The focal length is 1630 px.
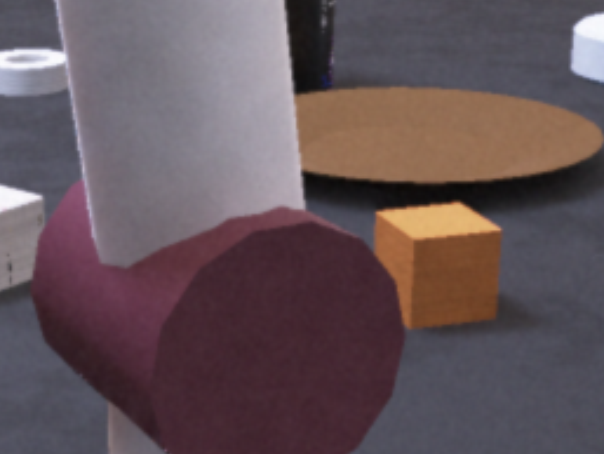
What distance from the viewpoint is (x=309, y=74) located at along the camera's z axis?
1.061 metres

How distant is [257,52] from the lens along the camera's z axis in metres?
0.293

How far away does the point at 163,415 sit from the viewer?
0.292m

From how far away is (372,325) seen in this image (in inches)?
12.23
